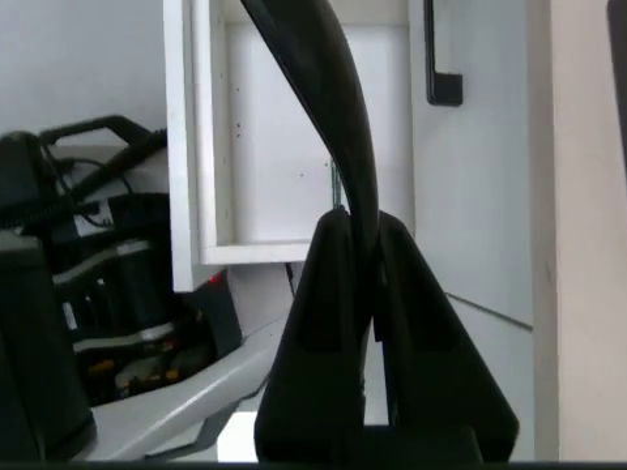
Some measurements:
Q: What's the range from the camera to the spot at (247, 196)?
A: 0.563 m
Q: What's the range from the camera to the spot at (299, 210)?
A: 0.562 m
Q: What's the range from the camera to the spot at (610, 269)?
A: 0.140 m
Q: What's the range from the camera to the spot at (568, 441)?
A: 0.157 m
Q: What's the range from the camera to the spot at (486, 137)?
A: 0.252 m
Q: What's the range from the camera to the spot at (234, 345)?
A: 0.708 m
